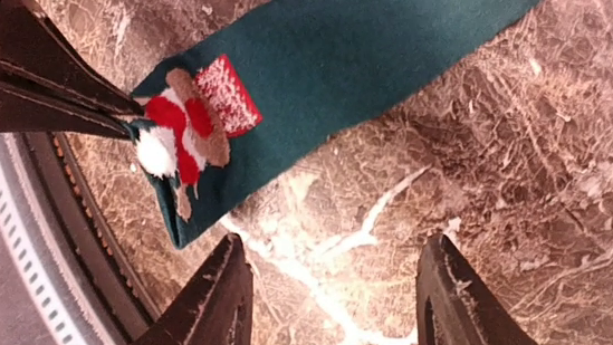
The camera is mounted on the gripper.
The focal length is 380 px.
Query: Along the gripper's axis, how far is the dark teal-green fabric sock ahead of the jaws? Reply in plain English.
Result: For the fingertips to be even with the dark teal-green fabric sock, the arm must advance 12.5 cm.
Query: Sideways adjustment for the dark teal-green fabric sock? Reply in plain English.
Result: In the left-right direction, the dark teal-green fabric sock is displaced from the claw by 0.5 cm left.
